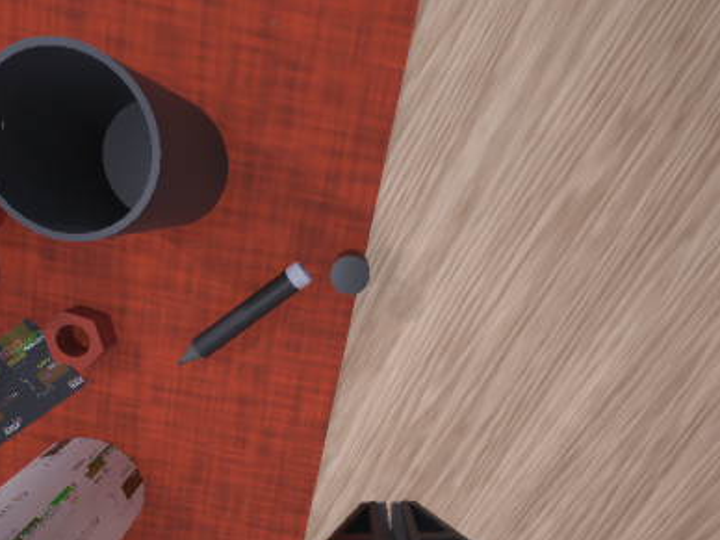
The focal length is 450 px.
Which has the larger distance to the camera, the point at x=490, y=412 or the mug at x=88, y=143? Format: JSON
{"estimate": "point at x=490, y=412"}
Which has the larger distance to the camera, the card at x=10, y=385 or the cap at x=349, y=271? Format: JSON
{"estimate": "card"}
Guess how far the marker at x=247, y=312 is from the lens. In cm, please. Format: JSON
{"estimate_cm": 25.6}
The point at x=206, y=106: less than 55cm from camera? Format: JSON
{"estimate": true}
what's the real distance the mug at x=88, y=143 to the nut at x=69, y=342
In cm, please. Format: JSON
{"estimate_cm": 11.9}
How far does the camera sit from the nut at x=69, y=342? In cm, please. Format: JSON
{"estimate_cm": 26.6}
